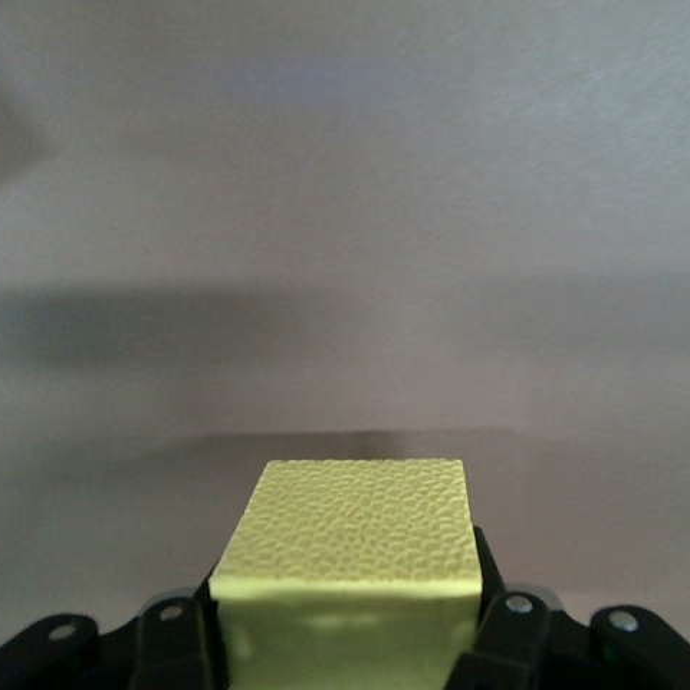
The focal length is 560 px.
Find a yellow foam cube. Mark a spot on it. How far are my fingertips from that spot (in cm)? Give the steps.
Where the fingertips would meet: at (360, 549), depth ≈ 16.4 cm
Yellow foam cube: at (344, 582), depth ≈ 11.2 cm
Ahead = object depth - fingertip depth = 11.2 - 16.4 = -5.2 cm
Right of the fingertips ≈ 0.0 cm
Down from the fingertips ≈ -1.2 cm
Straight-line distance = sqrt(ahead^2 + right^2 + down^2) = sqrt((-5.2)^2 + 0.0^2 + (-1.2)^2) = 5.3 cm
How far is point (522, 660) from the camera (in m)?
0.09
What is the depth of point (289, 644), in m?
0.11
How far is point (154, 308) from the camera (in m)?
0.21
